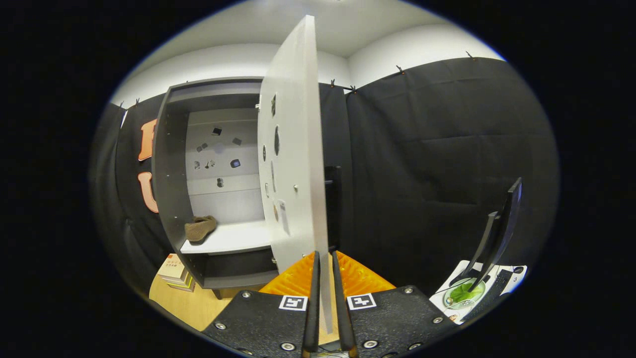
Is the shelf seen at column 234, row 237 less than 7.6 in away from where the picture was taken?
no
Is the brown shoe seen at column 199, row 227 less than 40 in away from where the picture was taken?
yes
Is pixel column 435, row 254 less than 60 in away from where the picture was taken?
yes
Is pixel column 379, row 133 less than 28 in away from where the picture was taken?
no
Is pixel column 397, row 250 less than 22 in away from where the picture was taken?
no
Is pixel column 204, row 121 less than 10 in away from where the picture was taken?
no
